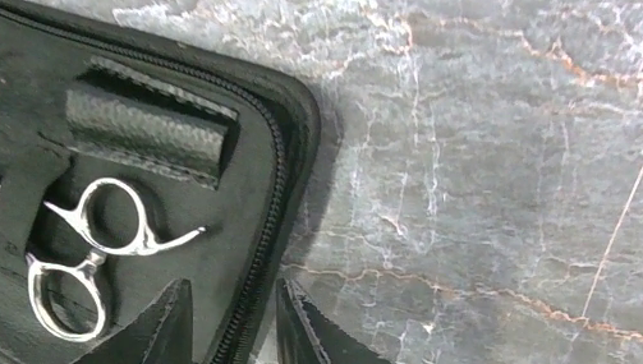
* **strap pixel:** (147, 123)
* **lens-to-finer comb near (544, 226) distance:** Not found.
